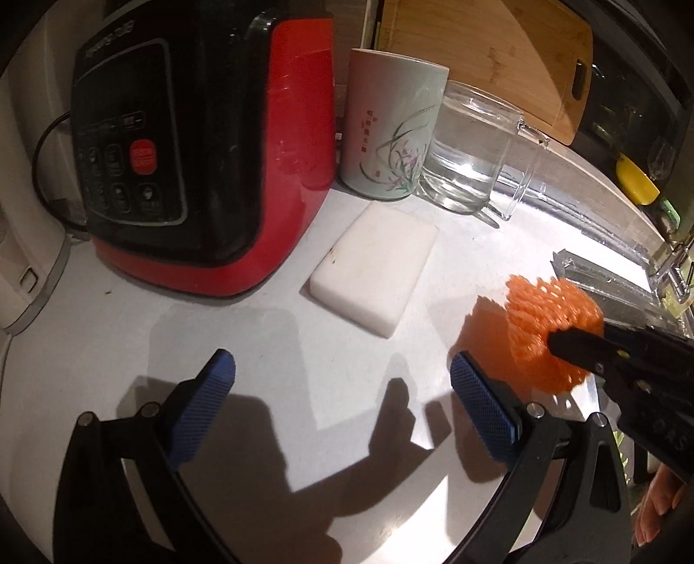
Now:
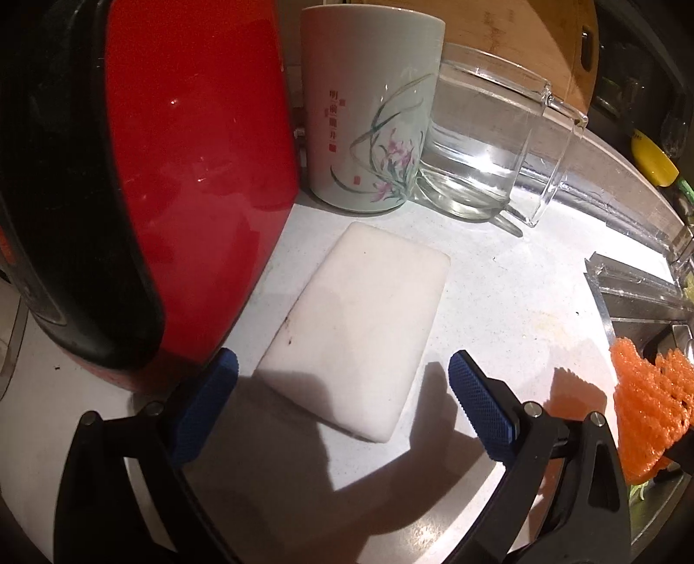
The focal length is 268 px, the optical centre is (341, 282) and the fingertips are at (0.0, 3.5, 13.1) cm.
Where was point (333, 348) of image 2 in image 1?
[360, 268]
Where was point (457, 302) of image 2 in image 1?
[443, 259]
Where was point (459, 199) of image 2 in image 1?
[450, 196]
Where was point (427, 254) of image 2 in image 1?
[424, 224]
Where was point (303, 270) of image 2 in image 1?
[338, 227]
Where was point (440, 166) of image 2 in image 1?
[436, 172]
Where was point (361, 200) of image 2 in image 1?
[379, 189]
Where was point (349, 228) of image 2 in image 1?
[370, 204]
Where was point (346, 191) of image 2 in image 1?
[369, 181]
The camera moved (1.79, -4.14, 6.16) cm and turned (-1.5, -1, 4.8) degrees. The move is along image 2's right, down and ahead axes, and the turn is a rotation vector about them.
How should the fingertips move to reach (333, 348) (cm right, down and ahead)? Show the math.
Same point in image 1: (360, 268)
Lens distortion: small
With the camera's turn undone = (360, 268) rotated by (1.5, 1, -4.8) degrees = (363, 259)
Shift in y = 259 - 348 = -89 px
Pixels from centre = 259 - 282 = -23 px
Depth = (focal length × move down - pixels from centre × move ahead) / shift = (268 × (-4.14) - (-23) × 6.16) / (-89) = (-1109.52 - (-141.68)) / (-89) = -967.84 / (-89) = 10.9 cm
Right of the camera = (x - centre x) × depth / focal length = (333 - 341) × 10.9 / 268 = -0.3 cm
Down from the camera = (y - centre y) × depth / focal length = (348 - 282) × 10.9 / 268 = 2.7 cm
Offset = (right, down, depth) - fingertips = (-0.3, 2.7, 10.9) - (0.0, 3.5, 13.1) = (-0.3, -0.8, -2.2) cm
Between the fingers? maybe
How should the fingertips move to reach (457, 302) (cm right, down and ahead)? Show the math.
Same point in image 1: (443, 259)
Lens distortion: small
With the camera's turn undone = (443, 259) rotated by (1.5, 1, -4.8) degrees = (446, 243)
Shift in y = 243 - 302 = -59 px
Pixels from centre = 243 - 282 = -39 px
Depth = (focal length × move down - pixels from centre × move ahead) / shift = (268 × (-4.14) - (-39) × 6.16) / (-59) = (-1109.52 - (-240.24)) / (-59) = -869.28 / (-59) = 14.7 cm
Right of the camera ≈ 6.8 cm
Down from the camera ≈ 1.2 cm
Offset = (right, down, depth) - fingertips = (6.8, 1.2, 14.7) - (0.0, 3.5, 13.1) = (6.8, -2.3, 1.6) cm
Between the fingers? no
